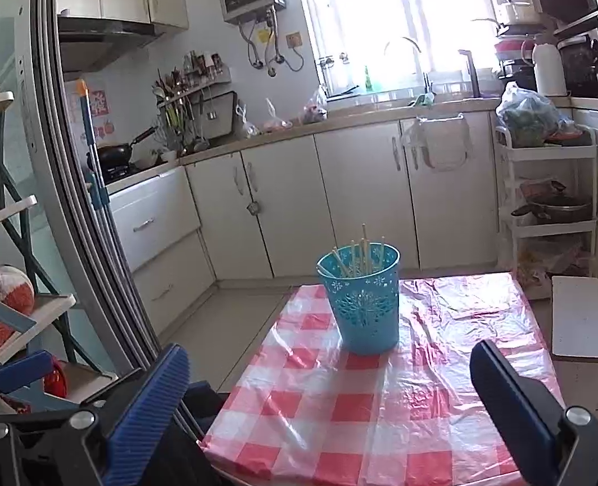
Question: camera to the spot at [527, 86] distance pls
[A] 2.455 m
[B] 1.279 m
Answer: B

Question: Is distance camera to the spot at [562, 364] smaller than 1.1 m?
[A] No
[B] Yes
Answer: B

